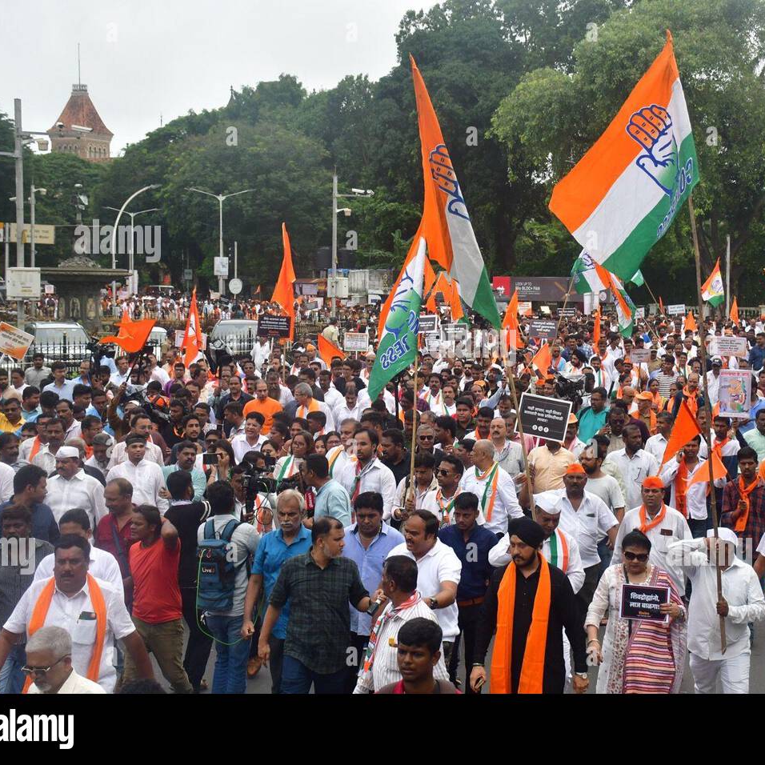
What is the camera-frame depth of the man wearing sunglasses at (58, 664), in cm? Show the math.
Opposite edges: (24, 691), (106, 691)
Physical size across the line of sight ~ 32.6 cm
Size in pixels = 106 - 24 = 82 px
Focal length ~ 1210 px
Depth = focal length * physical size / size in pixels = 1210 * 32.6 / 82 = 481.0 cm
